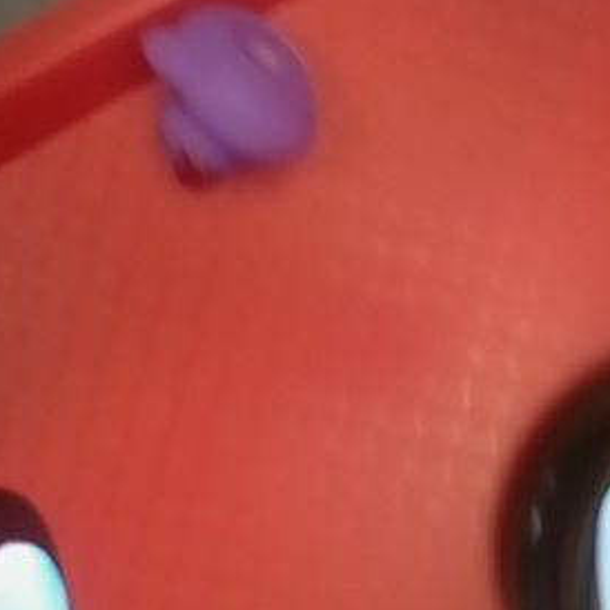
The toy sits 12.4 centimetres from the camera.
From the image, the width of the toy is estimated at 2.7 centimetres.
